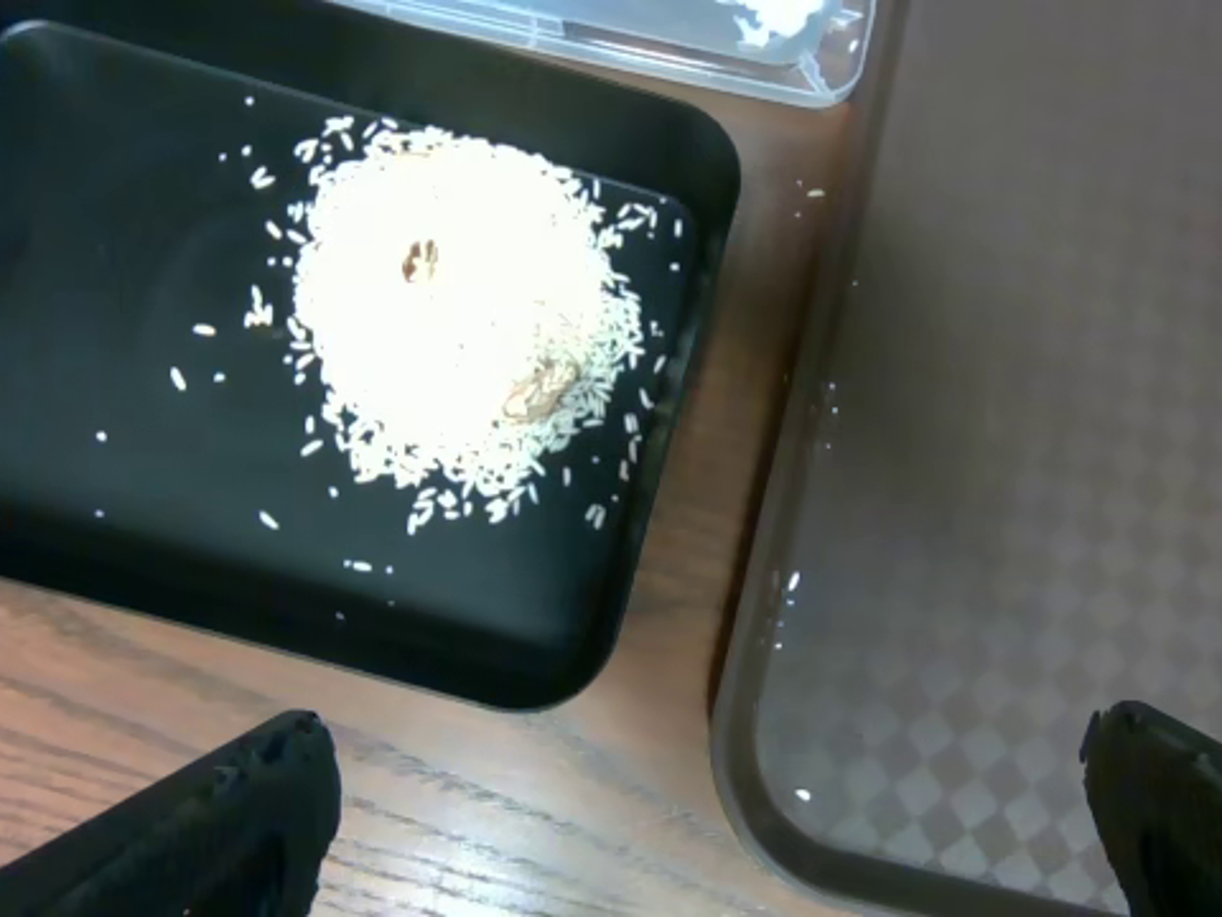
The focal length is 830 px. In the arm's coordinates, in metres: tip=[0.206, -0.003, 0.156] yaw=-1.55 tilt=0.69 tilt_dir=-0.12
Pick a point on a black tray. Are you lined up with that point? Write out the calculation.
Black tray: pixel (39, 459)
Spot straight below the gripper: (640, 690)
Error right in the picture ~ -0.186 m
Error up in the picture ~ 0.068 m
Picture right, in the arm's axes = (cos(yaw), sin(yaw)) = (cos(-1.55), sin(-1.55)) = (0.021, -1.000)
Picture up, in the arm's axes = (-sin(yaw), cos(yaw)) = (1.000, 0.021)
Move = error right * picture right + error up * picture up = -0.186 * (0.021, -1.000) + 0.068 * (1.000, 0.021) = (0.064, 0.187) m
Target = tip + move = (0.206, -0.003) + (0.064, 0.187) = (0.270, 0.184) m
Length of the move = sqrt(0.064**2 + 0.187**2) = 0.198 m
Lined up (within 0.02 m)? 0.198 >= 0.02, so no
